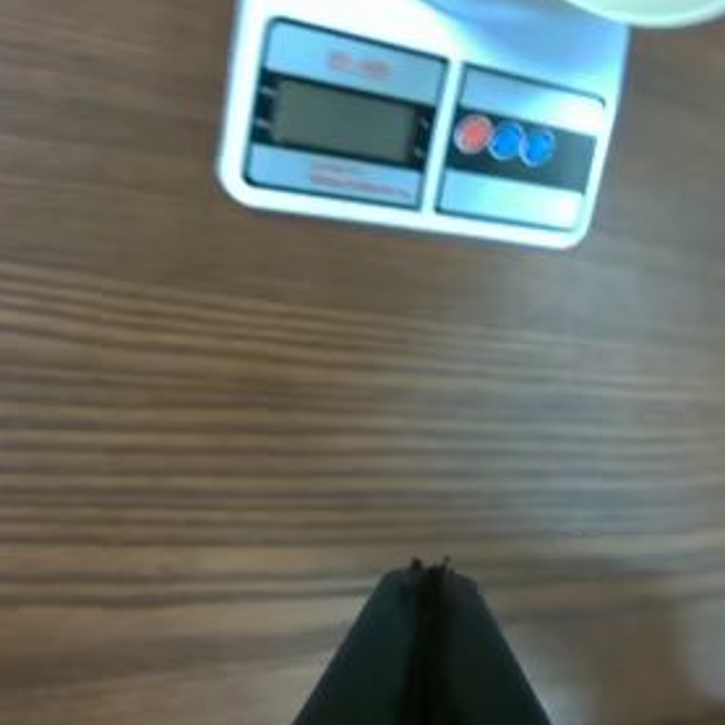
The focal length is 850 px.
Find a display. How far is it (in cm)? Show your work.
Location: (335, 121)
Edges: (275, 110), (410, 130)
Apparent size = sqrt((410 - 275)^2 + (130 - 110)^2) = 136 px
Real size ≈ 4.8 cm
Depth = focal length * real size / apparent size = 850 * 4.8 / 136 = 30.0 cm
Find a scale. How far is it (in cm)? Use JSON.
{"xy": [421, 92], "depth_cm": 29.8}
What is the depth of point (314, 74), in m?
0.280
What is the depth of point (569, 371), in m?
0.377
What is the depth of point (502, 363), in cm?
36.0
